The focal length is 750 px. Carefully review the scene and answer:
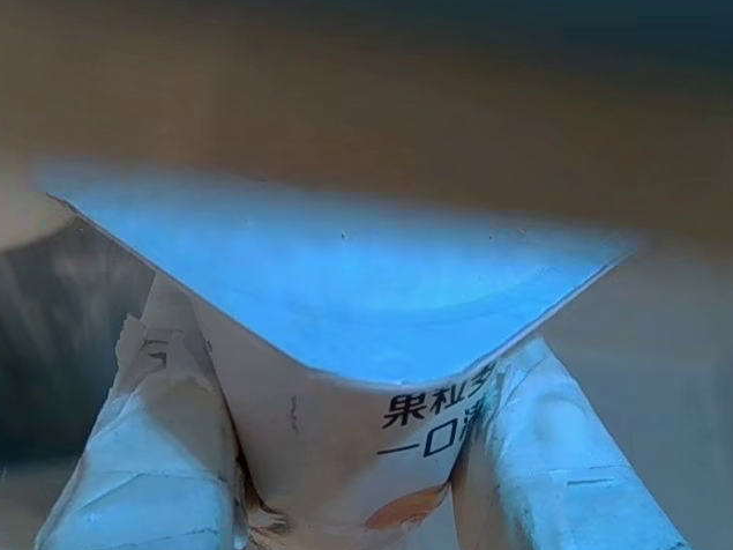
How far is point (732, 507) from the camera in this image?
295mm

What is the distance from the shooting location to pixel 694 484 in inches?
11.77

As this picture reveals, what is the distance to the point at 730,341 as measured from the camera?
0.311 metres

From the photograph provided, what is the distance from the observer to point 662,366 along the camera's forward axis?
31.8 centimetres
